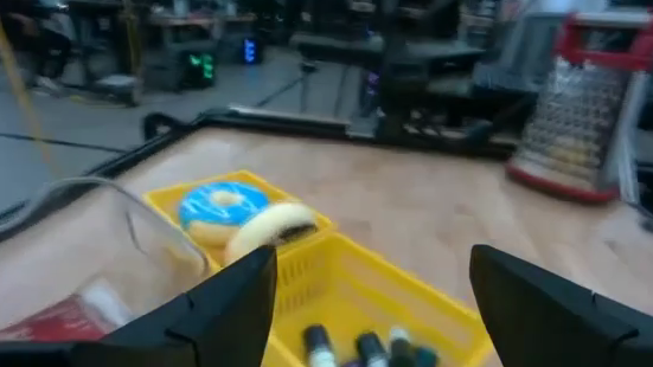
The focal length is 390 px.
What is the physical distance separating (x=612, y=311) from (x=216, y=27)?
549.3 centimetres

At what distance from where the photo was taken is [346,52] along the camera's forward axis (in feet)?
3.710

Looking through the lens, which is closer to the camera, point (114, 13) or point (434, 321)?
point (434, 321)

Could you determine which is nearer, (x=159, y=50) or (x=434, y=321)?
(x=434, y=321)

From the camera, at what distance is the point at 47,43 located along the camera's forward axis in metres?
3.978

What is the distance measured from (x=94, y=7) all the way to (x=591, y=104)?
4.910 metres

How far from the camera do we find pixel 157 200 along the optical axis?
363 mm

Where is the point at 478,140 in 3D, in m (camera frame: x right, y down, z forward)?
(0.270, -0.077, 0.675)

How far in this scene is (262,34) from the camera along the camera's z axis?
5361mm

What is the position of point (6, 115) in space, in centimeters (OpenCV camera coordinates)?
(-290.6, -61.8, 355.2)

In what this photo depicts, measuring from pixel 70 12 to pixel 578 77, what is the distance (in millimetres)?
4911

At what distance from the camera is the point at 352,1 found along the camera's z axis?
479mm

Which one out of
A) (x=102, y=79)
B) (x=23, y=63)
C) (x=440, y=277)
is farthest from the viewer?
(x=102, y=79)

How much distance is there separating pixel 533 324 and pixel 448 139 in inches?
25.50

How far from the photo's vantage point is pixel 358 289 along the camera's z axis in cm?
30.6

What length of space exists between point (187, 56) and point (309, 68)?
13.432 feet

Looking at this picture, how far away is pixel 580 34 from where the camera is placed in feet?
1.716

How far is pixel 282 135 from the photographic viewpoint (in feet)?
2.412

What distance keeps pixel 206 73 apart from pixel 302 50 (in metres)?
4.147

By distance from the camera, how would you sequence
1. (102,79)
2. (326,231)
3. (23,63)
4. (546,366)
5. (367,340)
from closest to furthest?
1. (546,366)
2. (367,340)
3. (326,231)
4. (23,63)
5. (102,79)

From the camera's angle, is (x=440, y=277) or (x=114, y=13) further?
(x=114, y=13)

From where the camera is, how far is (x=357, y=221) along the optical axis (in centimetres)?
45.5

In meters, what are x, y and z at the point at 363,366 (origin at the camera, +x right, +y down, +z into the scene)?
(0.024, 0.117, 0.242)
